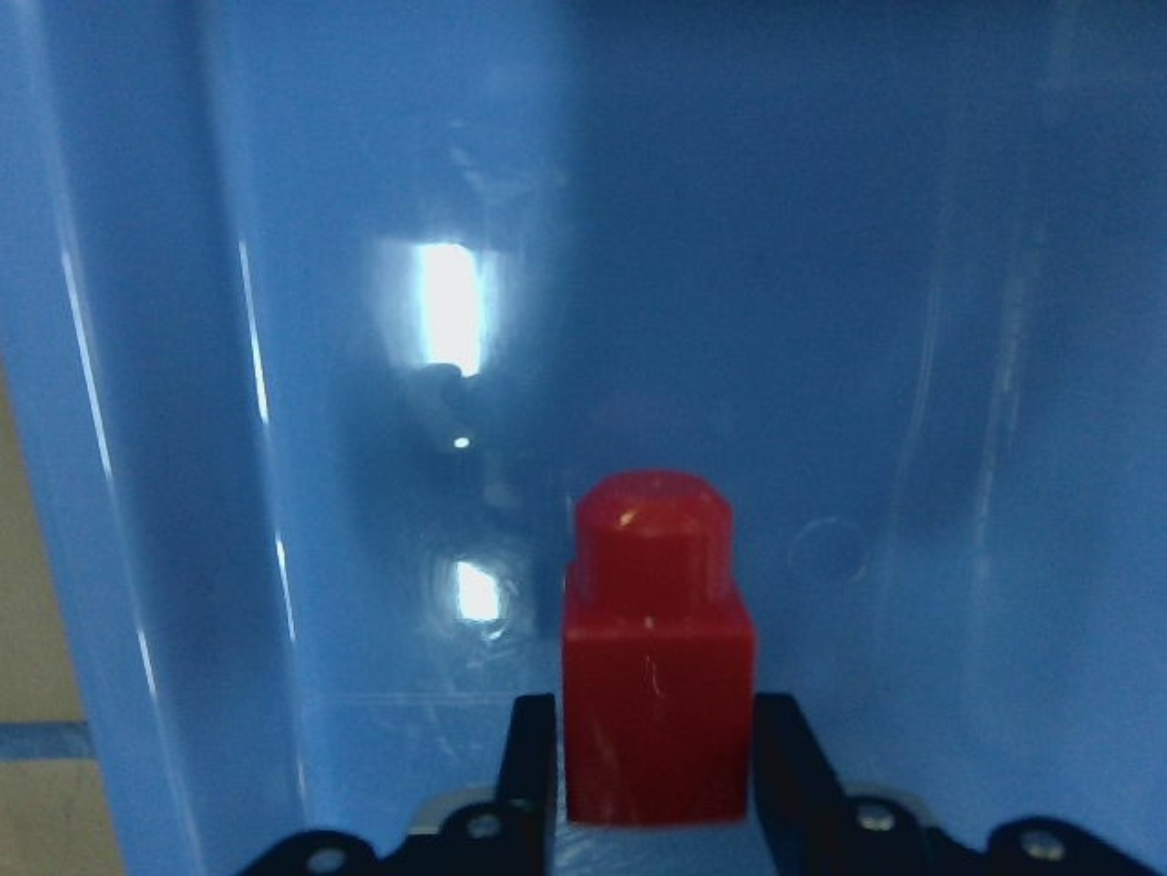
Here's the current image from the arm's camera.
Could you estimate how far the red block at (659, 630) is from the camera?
Around 13.8 cm.
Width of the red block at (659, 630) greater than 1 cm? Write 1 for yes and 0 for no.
1
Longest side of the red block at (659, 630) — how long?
About 6.0 cm.
